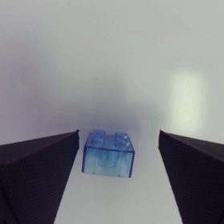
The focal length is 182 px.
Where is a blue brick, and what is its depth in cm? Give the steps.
Position in the image: (108, 153)
Opposite edges: (84, 150), (133, 156)
Size in the image = sqrt((133 - 84)^2 + (156 - 150)^2) = 49 px
True size ≈ 2.9 cm
Depth = focal length * true size / size in the image = 182 * 2.9 / 49 = 10.8 cm
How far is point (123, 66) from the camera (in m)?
0.134
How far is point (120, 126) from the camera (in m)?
0.136
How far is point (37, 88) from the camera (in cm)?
13.1
